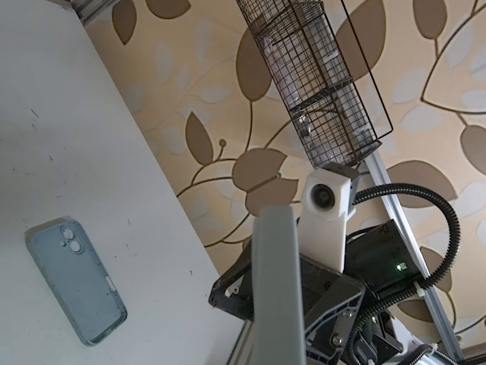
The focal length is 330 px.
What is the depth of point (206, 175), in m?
0.76
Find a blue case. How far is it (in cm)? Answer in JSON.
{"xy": [60, 246], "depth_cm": 42.5}
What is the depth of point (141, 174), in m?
0.64
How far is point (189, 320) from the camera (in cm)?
59.6
